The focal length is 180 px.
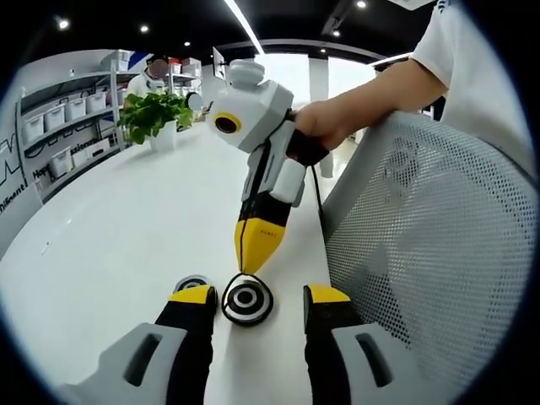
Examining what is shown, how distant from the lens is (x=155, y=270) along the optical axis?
0.175 m

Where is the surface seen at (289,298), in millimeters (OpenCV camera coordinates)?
(22, 88, 155)

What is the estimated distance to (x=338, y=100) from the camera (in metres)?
0.175

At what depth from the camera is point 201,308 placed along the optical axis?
0.251 feet

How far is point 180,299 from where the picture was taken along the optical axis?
8.1 cm

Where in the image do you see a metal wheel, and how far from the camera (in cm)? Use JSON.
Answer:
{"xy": [246, 302], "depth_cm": 13.3}

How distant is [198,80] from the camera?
11.961ft

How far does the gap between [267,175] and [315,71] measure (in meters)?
6.168

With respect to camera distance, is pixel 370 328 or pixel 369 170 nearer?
pixel 370 328

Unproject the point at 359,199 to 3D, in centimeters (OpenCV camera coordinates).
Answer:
(12.4, -0.9, 21.5)

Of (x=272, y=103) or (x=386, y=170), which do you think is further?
(x=386, y=170)

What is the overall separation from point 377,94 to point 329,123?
87 millimetres

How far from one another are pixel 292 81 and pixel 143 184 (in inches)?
227.65

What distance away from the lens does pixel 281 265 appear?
19.0cm

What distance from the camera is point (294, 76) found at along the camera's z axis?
4475mm

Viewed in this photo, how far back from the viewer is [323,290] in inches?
3.85

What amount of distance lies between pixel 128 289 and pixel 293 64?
6190 millimetres

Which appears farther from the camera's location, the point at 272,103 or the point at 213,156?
the point at 213,156
